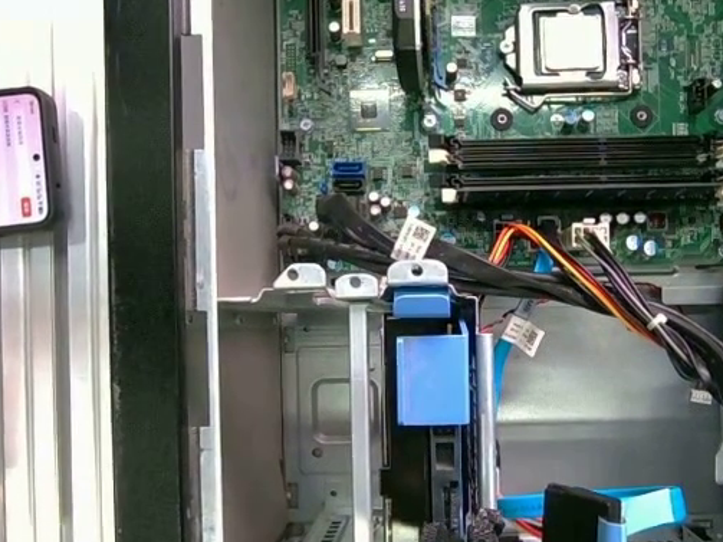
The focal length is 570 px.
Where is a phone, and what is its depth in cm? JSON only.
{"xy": [0, 161], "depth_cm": 31.4}
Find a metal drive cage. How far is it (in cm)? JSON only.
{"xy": [324, 404], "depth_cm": 32.2}
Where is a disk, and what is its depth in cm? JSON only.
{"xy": [430, 404], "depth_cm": 16.6}
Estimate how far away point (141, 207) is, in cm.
15.0
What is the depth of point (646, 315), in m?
0.248
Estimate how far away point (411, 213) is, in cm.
30.1
